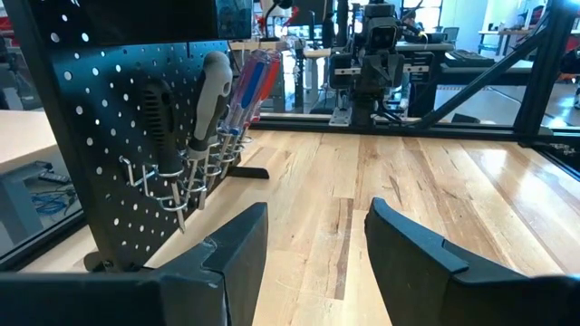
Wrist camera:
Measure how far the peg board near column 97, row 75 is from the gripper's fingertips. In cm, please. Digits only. 21.6
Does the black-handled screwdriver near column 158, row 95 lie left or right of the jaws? left
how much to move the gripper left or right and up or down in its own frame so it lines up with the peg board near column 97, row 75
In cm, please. 16.1 left, 4.4 up
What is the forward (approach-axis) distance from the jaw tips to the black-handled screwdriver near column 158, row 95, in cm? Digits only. 13.8
